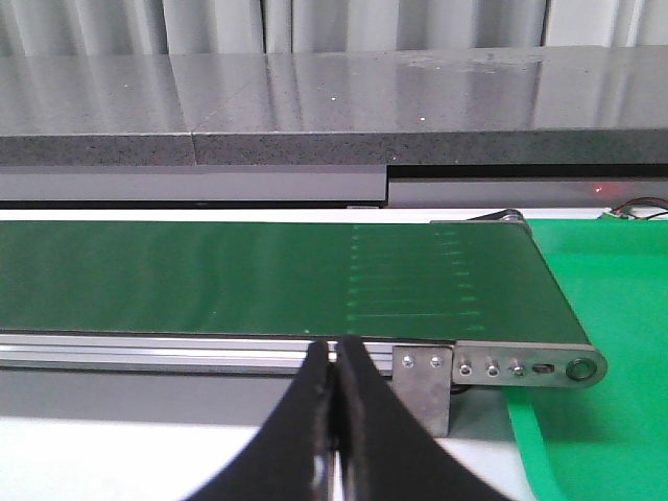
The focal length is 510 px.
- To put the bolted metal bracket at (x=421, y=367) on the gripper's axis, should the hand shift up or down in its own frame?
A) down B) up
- A) down
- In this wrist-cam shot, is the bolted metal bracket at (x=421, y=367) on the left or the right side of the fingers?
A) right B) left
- A) right
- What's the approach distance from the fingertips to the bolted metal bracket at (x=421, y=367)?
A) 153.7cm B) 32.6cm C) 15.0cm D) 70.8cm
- C) 15.0cm
